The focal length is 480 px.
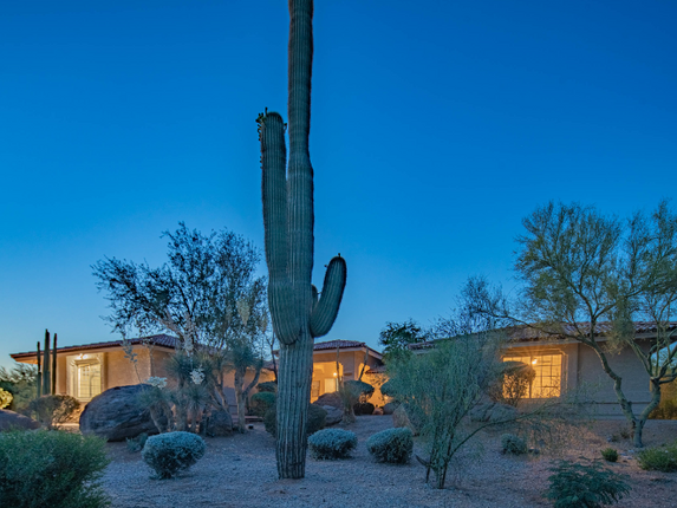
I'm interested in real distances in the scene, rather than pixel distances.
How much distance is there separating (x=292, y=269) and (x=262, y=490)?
3323 millimetres

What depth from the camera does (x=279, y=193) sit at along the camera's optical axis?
7989 mm

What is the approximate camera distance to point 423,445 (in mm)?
7915

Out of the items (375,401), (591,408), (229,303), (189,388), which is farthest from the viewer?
(375,401)

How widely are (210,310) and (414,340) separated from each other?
12.0 m

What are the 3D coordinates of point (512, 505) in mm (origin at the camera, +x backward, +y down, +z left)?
(-6524, 3400, -2350)

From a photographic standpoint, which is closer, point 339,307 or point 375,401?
point 339,307

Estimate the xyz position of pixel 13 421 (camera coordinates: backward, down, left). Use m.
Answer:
(-12.20, 4.18, 8.12)

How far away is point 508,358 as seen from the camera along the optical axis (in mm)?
18249

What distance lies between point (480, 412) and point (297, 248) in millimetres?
6532

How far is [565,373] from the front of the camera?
54.6 feet

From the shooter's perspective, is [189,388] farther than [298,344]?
Yes

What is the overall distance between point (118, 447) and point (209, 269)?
29.5 ft

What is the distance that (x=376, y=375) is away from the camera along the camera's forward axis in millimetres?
21017

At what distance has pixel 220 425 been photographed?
44.8 feet

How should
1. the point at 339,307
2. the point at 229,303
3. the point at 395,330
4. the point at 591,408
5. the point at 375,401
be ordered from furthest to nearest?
the point at 395,330 > the point at 375,401 > the point at 229,303 > the point at 339,307 > the point at 591,408

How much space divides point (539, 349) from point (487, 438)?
8.52m

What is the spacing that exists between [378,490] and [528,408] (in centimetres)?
343

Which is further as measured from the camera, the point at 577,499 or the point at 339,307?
the point at 339,307

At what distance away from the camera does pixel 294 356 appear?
7.80 meters

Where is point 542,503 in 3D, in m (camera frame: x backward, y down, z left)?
(-6.62, 3.44, -2.81)

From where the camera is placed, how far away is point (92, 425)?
40.7ft

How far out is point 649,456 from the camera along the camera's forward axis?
9370 millimetres
